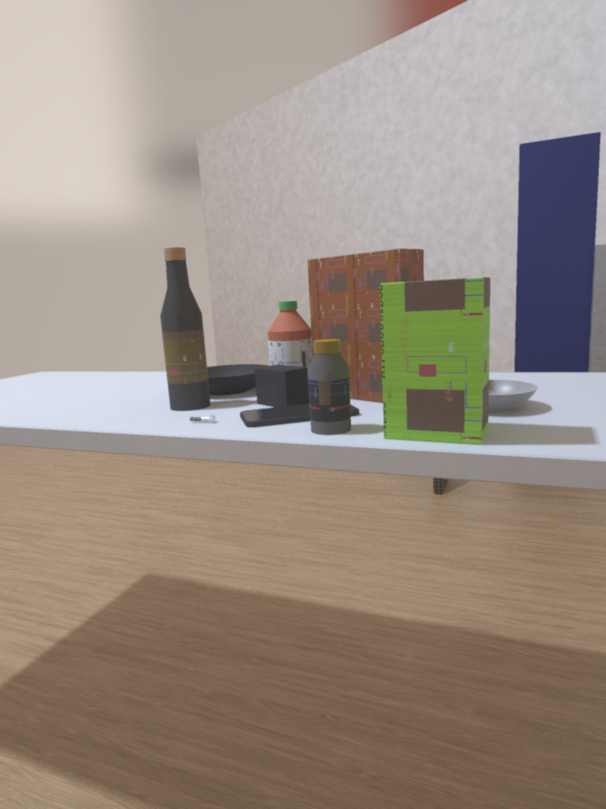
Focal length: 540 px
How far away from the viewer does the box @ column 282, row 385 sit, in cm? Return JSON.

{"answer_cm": 75}

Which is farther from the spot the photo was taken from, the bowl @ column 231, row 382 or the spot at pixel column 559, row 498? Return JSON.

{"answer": "spot at pixel column 559, row 498"}

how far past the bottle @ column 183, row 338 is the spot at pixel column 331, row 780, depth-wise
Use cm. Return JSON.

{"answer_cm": 21}

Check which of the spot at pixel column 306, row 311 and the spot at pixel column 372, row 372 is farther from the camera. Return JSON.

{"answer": "spot at pixel column 306, row 311"}

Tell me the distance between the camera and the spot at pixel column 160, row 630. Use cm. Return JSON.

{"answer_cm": 144}

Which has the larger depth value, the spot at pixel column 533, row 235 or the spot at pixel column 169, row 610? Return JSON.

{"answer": "spot at pixel column 533, row 235"}

